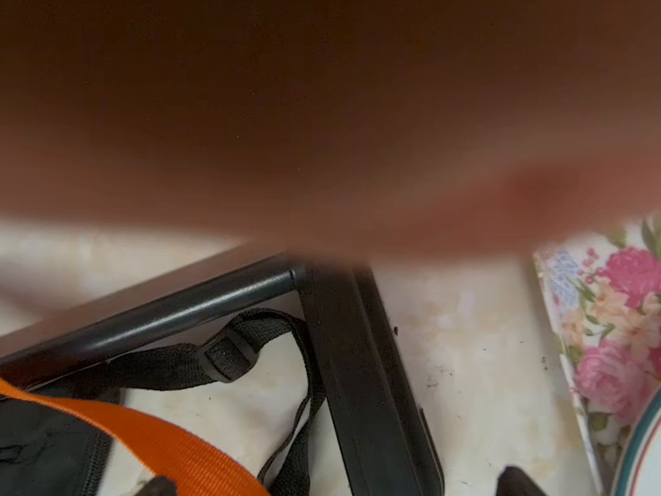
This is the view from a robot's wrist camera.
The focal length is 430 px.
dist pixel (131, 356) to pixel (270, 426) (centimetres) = 8
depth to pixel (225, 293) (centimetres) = 21
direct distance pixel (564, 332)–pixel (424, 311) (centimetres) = 7
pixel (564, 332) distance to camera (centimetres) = 21
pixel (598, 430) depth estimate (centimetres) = 19
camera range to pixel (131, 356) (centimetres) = 22
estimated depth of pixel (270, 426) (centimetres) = 22
